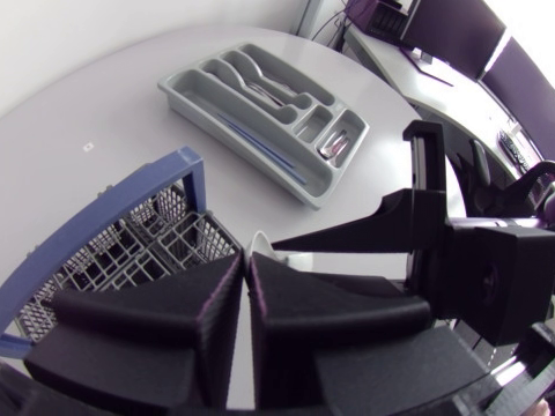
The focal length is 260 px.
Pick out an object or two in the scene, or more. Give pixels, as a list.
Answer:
- organizer (175, 89)

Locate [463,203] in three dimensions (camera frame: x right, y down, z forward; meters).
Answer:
(0.507, 0.000, 0.585)

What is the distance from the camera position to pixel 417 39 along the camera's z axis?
83.5 cm

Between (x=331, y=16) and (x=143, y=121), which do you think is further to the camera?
(x=331, y=16)

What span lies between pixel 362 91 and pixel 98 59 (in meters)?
0.726

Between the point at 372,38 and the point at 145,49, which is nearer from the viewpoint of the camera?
the point at 145,49

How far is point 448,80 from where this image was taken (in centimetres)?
108.3

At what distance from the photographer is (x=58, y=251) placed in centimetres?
9.9

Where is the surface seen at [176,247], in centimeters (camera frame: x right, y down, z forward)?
(-9.0, 3.7, 22.3)

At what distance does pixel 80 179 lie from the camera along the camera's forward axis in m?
0.326

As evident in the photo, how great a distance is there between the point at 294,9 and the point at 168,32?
739 millimetres

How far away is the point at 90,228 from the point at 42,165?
1.208ft

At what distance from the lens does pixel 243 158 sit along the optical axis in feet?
1.428

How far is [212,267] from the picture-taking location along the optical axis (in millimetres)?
84

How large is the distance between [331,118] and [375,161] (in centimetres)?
13.5

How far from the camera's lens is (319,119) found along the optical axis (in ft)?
1.706

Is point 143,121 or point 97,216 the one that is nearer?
point 97,216

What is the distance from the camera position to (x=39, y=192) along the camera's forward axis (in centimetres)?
29.0
